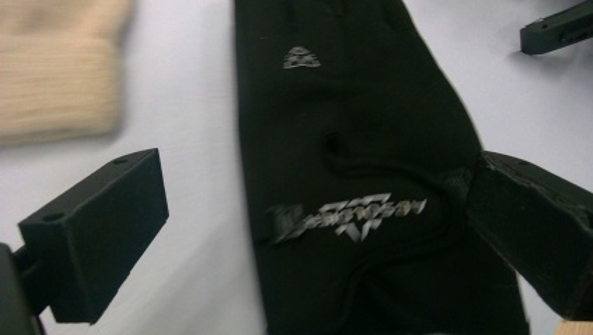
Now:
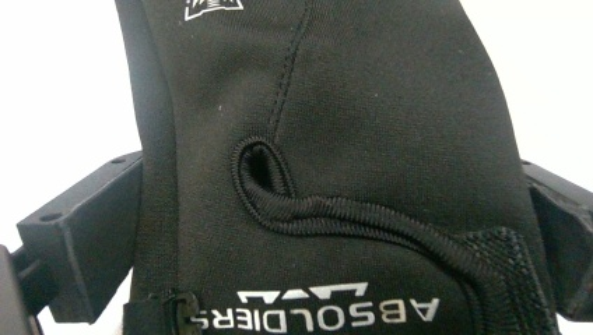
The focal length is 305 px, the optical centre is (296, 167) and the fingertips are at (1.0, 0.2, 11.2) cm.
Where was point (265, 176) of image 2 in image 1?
[335, 149]
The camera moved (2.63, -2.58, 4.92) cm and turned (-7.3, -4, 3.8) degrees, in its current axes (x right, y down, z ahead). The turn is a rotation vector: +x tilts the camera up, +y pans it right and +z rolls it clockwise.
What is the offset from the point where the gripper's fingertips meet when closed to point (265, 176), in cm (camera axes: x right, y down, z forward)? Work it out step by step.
In image 1: (335, 149)
Lens distortion: small
Corrected for the turn = (335, 149) rotated by (7.3, 4, -3.8) degrees = (355, 106)
Shift in x = 355 - 265 = 90 px
Pixels from centre = 355 - 296 = 59 px
Depth = (focal length · move right - pixels from centre · move ahead) / shift = (305 · 2.63 - 59 · 4.92) / 90 = (802.15 - 290.28) / 90 = 511.87 / 90 = 5.7 cm
Right of the camera = (x - centre x) · depth / focal length = (265 - 296) · 5.7 / 305 = -0.6 cm
Down from the camera = (y - centre y) · depth / focal length = (176 - 167) · 5.7 / 305 = 0.2 cm
From the fingertips = (right, down, depth) - fingertips = (-0.6, 0.2, 5.7) - (1.0, 0.2, 11.2) = (-1.6, 0.0, -5.5) cm
Is that point where the fingertips would close? no
